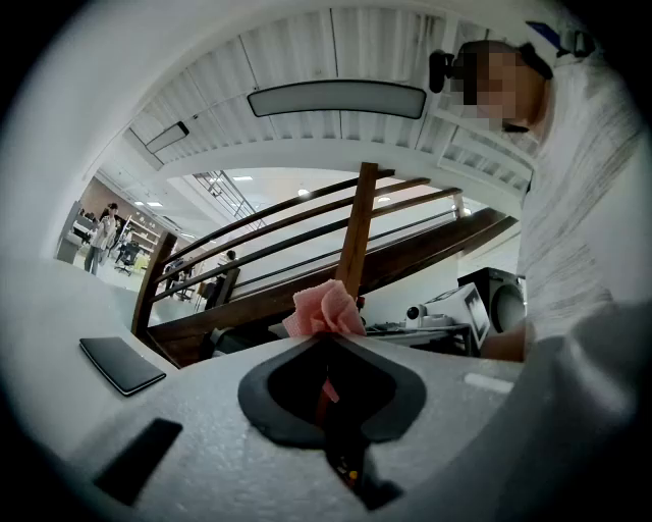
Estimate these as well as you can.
Would the spot at 260,124 be more than 7.9 ft from the camera in this shot? Return JSON.
Answer:
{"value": false}
Please give distance of the spot at 381,294 from the spot at 344,328. In feet, please. Return JSON.
Answer:
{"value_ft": 8.1}
The spot at 261,197 is how far from the spot at 351,217? In feet, please. Return JSON.
Answer:
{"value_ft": 17.6}
does the spot at 381,294 sit further than 3.9 ft away from the lens
Return JSON.
Answer:
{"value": true}
dist the spot at 260,124 to the spot at 322,267? In feet, please. Return JSON.
Answer:
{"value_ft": 7.2}
Compare the depth of the spot at 261,197 and the spot at 344,328; which is closer to the camera? Return JSON.
Answer:
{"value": "spot at 344,328"}
Which one is closer up, the spot at 351,217 or the spot at 322,267? Return JSON.
Answer:
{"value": "spot at 351,217"}
What distance separates the spot at 215,172 from the camera? In feet, please. Return JSON.
Answer:
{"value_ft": 11.7}
